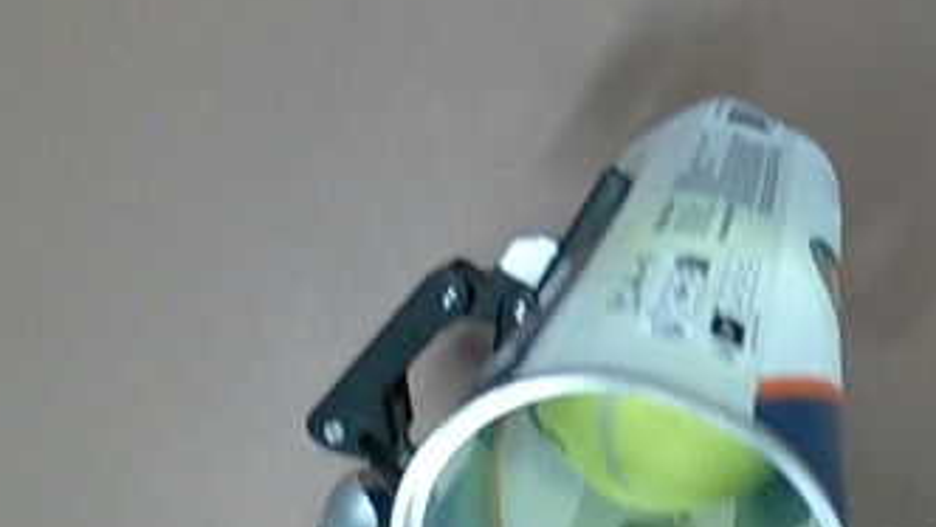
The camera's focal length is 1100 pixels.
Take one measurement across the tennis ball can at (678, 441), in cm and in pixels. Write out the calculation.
Actual size ≈ 7.4 cm
Endpoints: (417, 451), (837, 435)
Apparent size = √((837 - 417)² + (451 - 435)²) = 420 px
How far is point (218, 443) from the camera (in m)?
0.47
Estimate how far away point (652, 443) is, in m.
0.23
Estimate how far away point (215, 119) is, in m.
0.42
